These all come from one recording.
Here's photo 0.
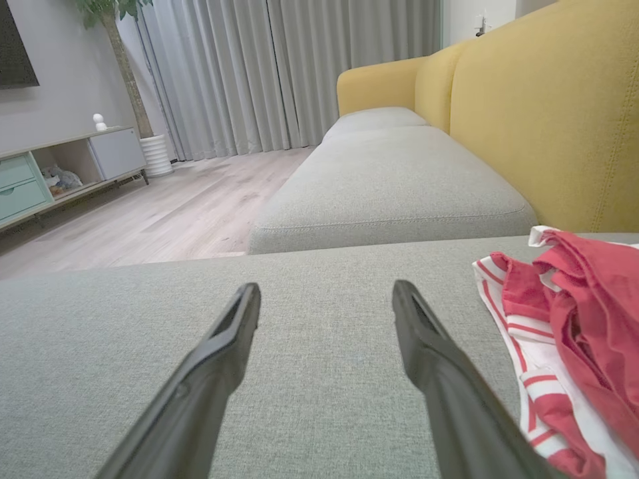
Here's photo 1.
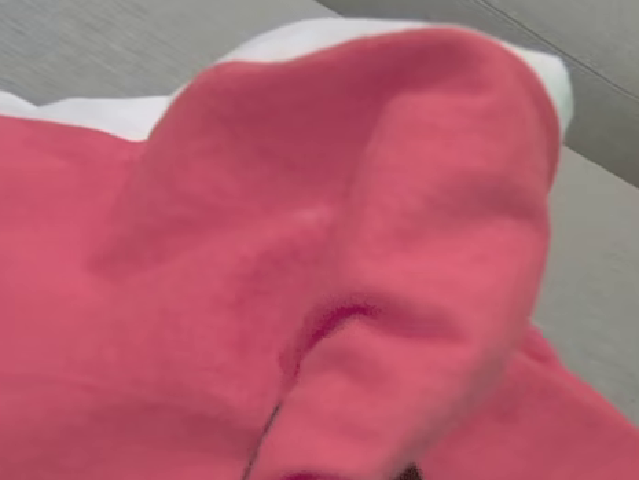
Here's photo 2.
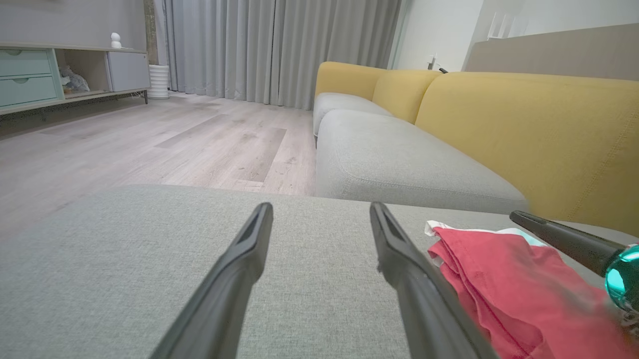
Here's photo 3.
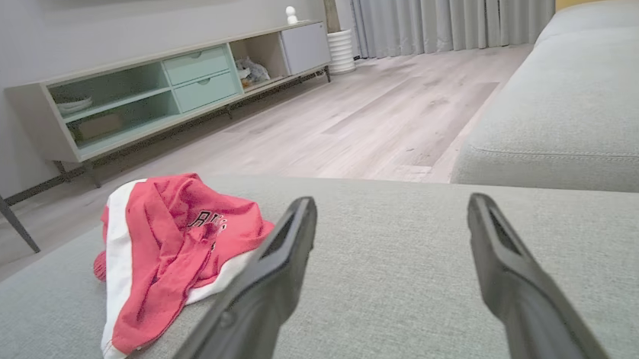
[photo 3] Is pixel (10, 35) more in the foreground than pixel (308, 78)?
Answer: Yes
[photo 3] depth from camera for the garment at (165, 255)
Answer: Around 359 millimetres
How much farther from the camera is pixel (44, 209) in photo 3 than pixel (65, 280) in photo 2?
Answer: 1617 millimetres
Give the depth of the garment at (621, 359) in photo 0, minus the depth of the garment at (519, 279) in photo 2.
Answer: -47 millimetres
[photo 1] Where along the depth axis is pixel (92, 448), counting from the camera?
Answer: Around 137 millimetres
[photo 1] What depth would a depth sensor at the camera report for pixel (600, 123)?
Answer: Around 506 millimetres
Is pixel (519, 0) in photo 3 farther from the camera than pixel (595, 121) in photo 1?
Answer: Yes
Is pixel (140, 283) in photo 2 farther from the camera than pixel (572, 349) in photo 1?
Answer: No
